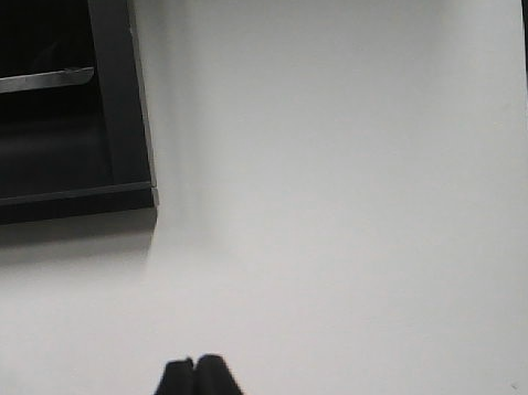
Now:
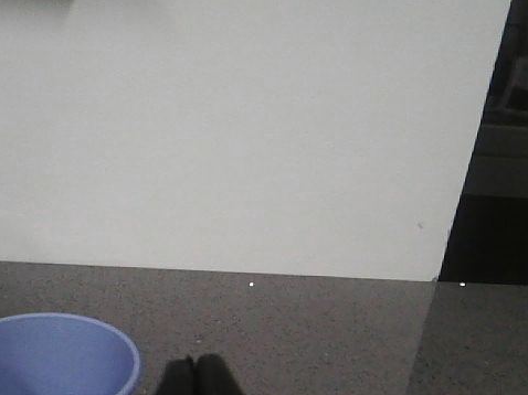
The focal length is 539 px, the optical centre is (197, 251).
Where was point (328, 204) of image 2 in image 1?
[413, 382]
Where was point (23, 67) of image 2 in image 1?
[117, 315]
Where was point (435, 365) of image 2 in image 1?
out of view
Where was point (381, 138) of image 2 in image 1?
[446, 312]
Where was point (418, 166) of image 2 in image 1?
[491, 330]
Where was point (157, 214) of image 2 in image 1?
out of view
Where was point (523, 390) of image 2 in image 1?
out of view
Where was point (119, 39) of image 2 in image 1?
[192, 276]
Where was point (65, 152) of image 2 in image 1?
[160, 377]
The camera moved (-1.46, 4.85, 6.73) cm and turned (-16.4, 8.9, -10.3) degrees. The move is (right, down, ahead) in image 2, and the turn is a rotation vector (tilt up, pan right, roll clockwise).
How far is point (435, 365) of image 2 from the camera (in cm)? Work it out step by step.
Match in image 1: out of view, so can't triangulate
Depth by eye ~ 47.0 cm
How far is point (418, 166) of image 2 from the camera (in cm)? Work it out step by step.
Match in image 1: (491, 330)
Lens distortion: small
Without the rotation = (491, 330) rotated by (16.4, -8.9, 10.3) degrees = (384, 215)
Parallax in y = 215 - 166 = 49 px
Pixels from centre = 215 - 251 = -36 px
Depth = (focal length * move down - pixels from centre * move ahead) / parallax = (539 * 4.85 - (-36) * 6.73) / 49 = (2614.15 - (-242.28)) / 49 = 2856.43 / 49 = 58.3 cm
